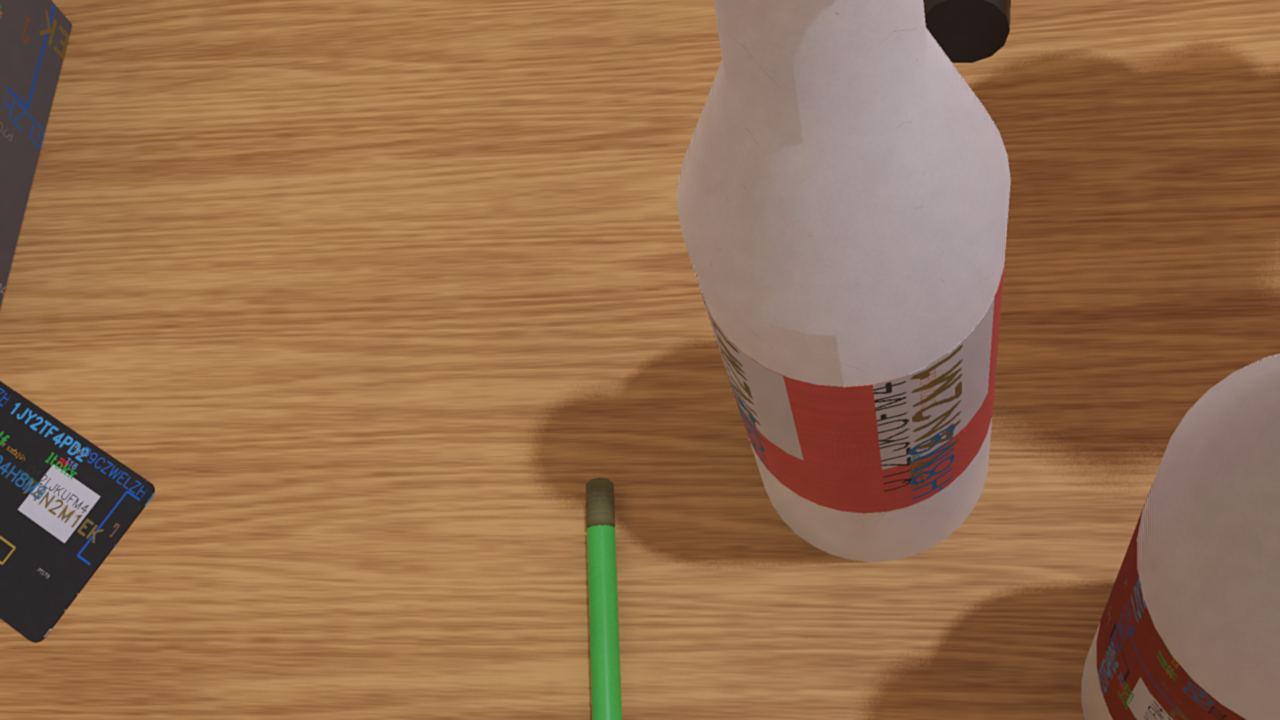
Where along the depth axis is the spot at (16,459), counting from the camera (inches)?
17.3 inches.
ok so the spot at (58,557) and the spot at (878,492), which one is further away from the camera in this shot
The spot at (58,557).
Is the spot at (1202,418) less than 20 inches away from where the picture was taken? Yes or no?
Yes.
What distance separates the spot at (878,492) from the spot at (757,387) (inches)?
2.0 inches.
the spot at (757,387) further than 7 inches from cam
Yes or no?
Yes.
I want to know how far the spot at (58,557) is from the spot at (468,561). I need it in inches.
4.8 inches.
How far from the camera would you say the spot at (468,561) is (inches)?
15.8 inches.
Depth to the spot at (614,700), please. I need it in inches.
14.6 inches.
